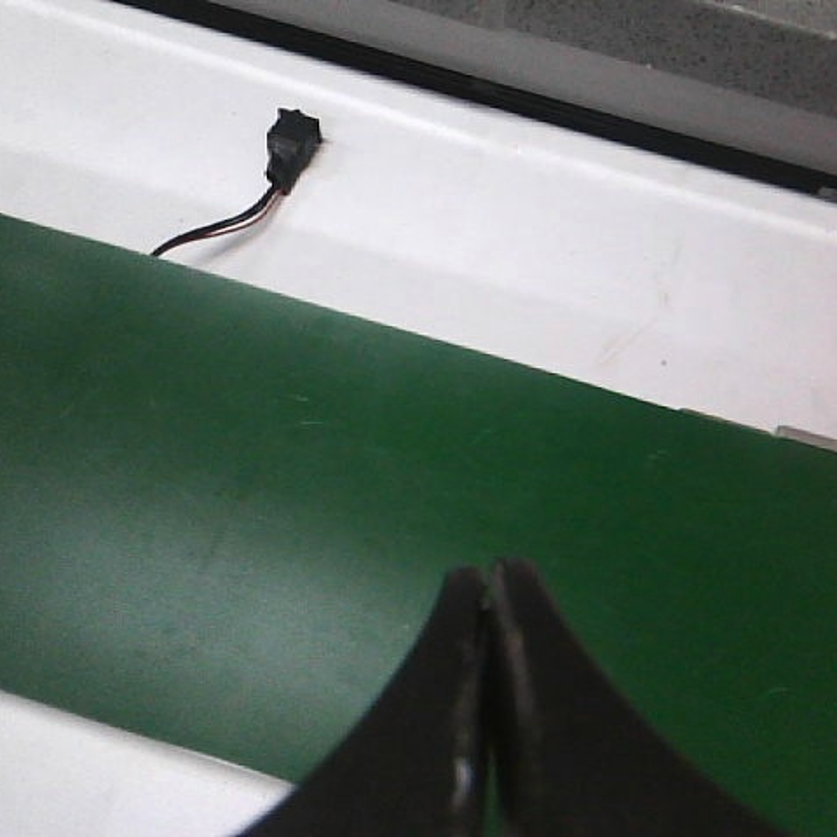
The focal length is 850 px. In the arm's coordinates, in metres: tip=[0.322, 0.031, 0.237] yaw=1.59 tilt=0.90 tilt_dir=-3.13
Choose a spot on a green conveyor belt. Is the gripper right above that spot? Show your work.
Green conveyor belt: at (213, 487)
Going straight down, the gripper lands at: (502, 779)
Offset right in the picture ≈ -0.090 m
Offset up in the picture ≈ 0.088 m
Picture right, in the arm's axes = (cos(yaw), sin(yaw)) = (cos(1.59), sin(1.59)) = (-0.019, 1.000)
Picture up, in the arm's axes = (-sin(yaw), cos(yaw)) = (-1.000, -0.019)
Move = offset right · picture right + offset up · picture up = -0.090 · (-0.019, 1.000) + 0.088 · (-1.000, -0.019) = (-0.086, -0.092) m
Target = tip + move = (0.322, 0.031) + (-0.086, -0.092) = (0.236, -0.061) m
Distance to move = √((-0.086)² + (-0.092)²) = 0.126 m
Lined up (within 0.02 m)? 0.126 ≥ 0.02, so no
